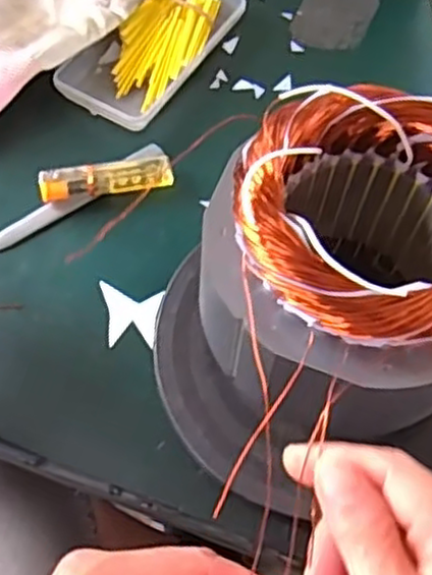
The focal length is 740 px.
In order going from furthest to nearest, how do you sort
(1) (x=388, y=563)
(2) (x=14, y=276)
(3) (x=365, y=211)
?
(2) (x=14, y=276) → (3) (x=365, y=211) → (1) (x=388, y=563)

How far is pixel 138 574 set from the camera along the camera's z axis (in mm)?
275

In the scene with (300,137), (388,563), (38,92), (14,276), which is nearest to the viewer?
(388,563)

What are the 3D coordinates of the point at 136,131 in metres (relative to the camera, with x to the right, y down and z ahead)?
(-0.057, -0.111, 0.515)

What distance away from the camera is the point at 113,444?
419mm

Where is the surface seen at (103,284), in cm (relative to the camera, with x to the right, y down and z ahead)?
(-7.0, -0.2, 46.1)

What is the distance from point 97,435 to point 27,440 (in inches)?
1.55

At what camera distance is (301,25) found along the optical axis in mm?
581

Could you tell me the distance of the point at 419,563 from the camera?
10.58 inches

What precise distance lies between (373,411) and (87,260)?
0.201 meters

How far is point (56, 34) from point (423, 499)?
0.400 metres

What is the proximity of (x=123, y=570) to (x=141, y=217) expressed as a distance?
26.8 cm

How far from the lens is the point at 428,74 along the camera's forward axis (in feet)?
1.833

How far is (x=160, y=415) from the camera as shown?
1.390 feet

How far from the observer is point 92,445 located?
1.374ft

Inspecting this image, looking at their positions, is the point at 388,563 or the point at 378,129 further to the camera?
the point at 378,129

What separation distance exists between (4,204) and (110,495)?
0.204m

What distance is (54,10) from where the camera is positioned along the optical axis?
52.9 centimetres

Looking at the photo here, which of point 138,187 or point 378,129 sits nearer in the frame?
point 378,129

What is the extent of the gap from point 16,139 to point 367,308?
0.314 meters

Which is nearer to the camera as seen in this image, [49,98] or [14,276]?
[14,276]

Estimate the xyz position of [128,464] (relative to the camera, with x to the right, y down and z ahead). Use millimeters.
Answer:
(-48, 98, 415)

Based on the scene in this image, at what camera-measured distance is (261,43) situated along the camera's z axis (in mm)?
571
